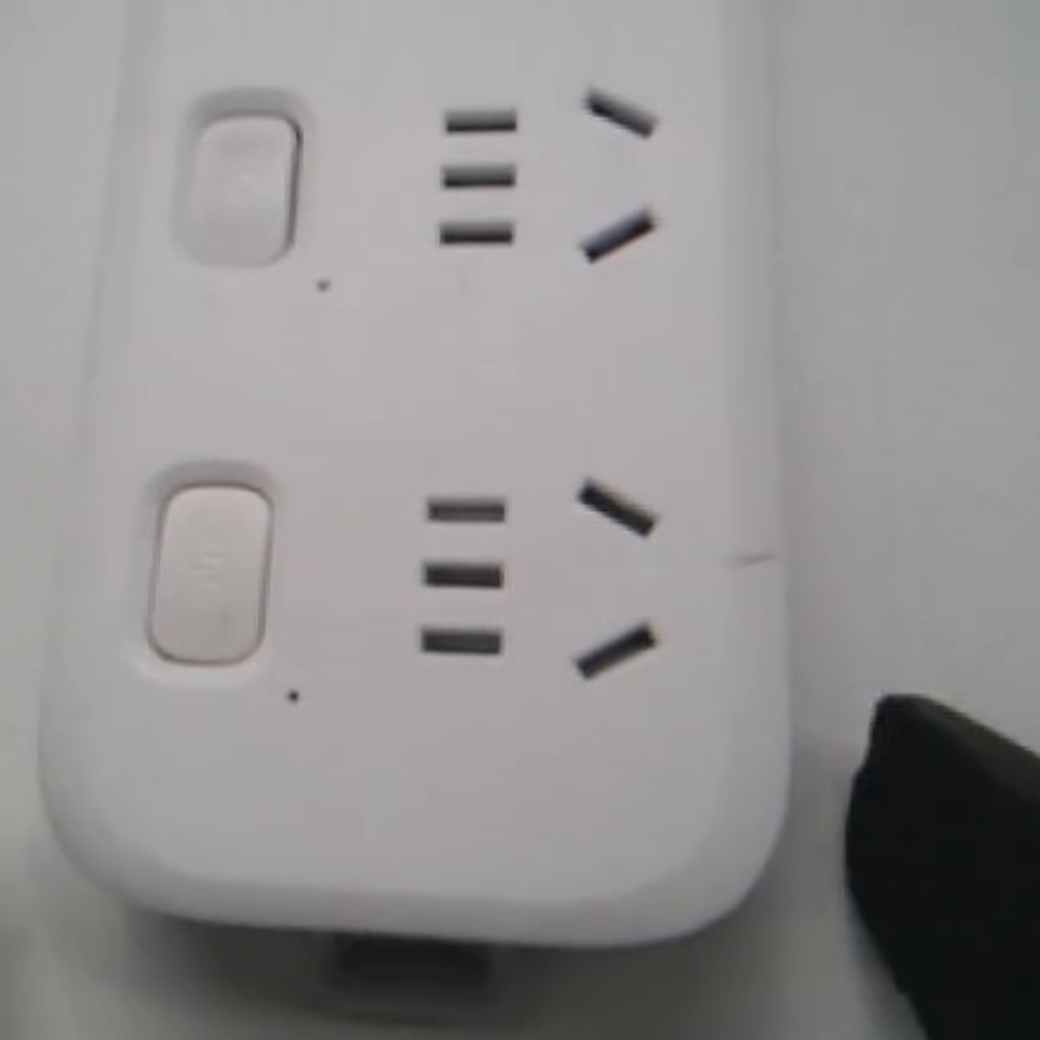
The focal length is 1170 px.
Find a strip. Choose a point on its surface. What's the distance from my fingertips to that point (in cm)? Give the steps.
Where the fingertips would meet: at (413, 834), depth ≈ 12.0 cm
Strip: at (426, 742), depth ≈ 11.0 cm
Ahead = object depth − fingertip depth = 11.0 − 12.0 = -1.0 cm
Right of the fingertips ≈ 0.1 cm
Down from the fingertips ≈ -1.1 cm
Distance = √(ahead² + right² + down²) = √((-1.0)² + 0.1² + (-1.1)²) = 1.5 cm
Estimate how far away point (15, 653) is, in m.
0.146
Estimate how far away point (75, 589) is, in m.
0.118
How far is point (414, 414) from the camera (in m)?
0.120
